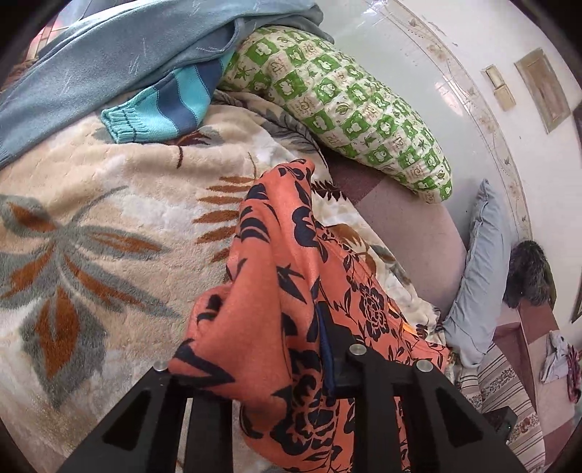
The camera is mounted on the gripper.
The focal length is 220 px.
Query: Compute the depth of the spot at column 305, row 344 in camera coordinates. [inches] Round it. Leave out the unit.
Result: 3
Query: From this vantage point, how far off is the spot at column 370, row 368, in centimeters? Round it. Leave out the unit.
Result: 7
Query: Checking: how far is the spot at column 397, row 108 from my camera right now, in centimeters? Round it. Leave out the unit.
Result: 33
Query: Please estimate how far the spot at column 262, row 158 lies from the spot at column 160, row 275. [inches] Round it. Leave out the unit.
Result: 8
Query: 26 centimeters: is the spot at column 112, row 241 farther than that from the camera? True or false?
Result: false
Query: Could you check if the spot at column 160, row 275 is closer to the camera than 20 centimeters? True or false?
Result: true
